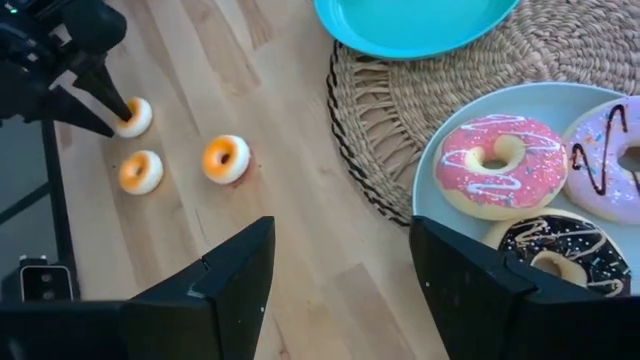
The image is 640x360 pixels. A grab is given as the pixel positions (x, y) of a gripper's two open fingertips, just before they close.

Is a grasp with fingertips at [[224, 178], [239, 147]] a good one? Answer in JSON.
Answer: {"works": false, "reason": "too_narrow"}

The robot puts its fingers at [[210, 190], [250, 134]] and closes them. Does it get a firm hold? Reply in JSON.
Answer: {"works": true}

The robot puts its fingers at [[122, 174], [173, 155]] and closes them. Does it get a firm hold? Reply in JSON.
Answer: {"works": true}

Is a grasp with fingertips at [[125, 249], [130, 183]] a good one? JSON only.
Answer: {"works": false, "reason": "finger_hits_object"}

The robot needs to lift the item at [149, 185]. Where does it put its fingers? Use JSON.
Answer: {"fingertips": [[132, 204], [162, 147]]}

